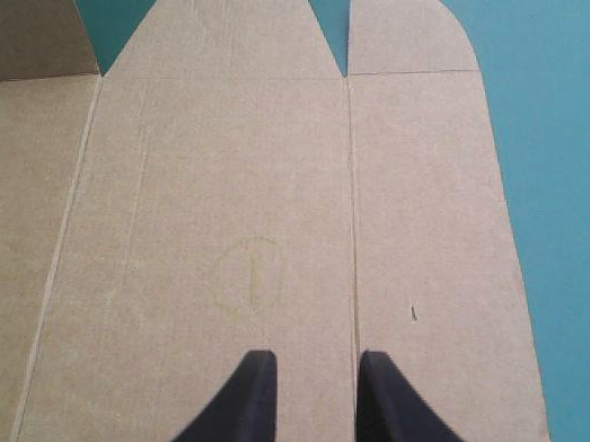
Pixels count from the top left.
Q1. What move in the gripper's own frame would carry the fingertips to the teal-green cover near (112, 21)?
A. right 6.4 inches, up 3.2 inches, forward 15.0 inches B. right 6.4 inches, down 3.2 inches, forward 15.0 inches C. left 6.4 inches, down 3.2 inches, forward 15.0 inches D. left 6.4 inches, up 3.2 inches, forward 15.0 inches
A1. D

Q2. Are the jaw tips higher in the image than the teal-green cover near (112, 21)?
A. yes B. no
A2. B

